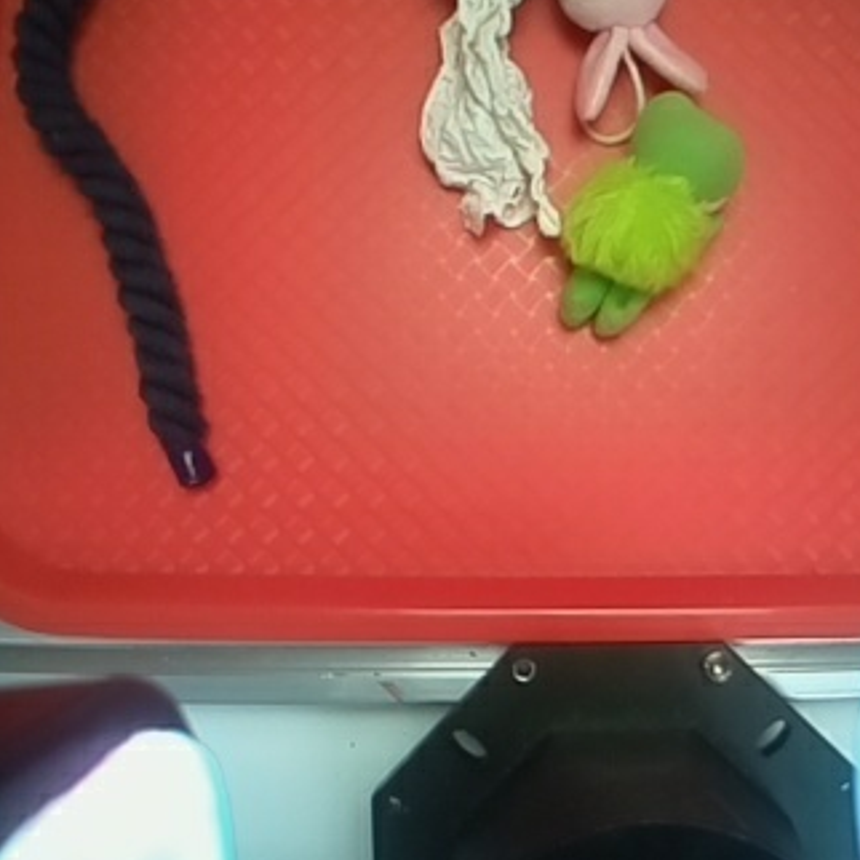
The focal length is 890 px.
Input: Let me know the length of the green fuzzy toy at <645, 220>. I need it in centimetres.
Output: That's around 7.8 centimetres.
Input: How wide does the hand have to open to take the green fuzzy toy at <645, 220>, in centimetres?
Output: roughly 4.2 centimetres
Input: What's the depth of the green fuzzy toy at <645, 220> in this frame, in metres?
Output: That's 0.261 metres.
